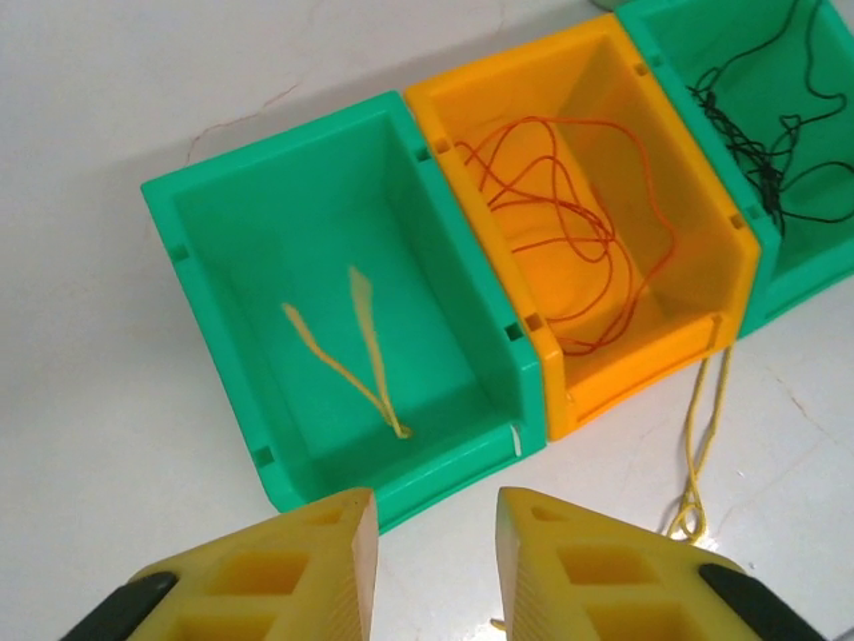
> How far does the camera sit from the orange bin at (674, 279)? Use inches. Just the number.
11.5
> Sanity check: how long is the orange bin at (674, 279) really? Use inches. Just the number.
7.1
